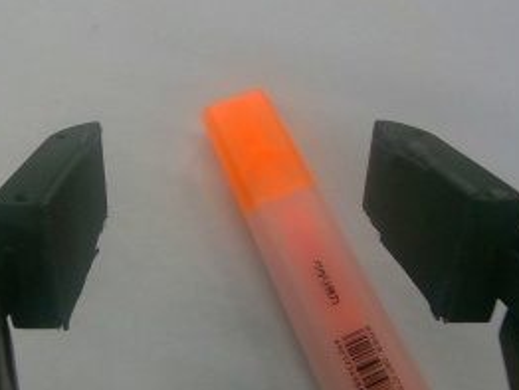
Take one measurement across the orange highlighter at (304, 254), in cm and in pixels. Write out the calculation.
Physical size ≈ 2.3 cm
Edge pixels: (271, 273), (342, 234)
Size in pixels = √((342 - 271)² + (273 - 234)²) = 81 px
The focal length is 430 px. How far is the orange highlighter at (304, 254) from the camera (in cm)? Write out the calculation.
Depth = focal length × physical size / size in pixels = 430 × 2.3 / 81 = 12.2 cm
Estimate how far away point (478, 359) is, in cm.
12.2
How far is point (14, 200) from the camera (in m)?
0.068
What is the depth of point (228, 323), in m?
0.128
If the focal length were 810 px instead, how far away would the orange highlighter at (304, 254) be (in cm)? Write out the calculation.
Depth = focal length × physical size / size in pixels = 810 × 2.3 / 81 = 23.0 cm
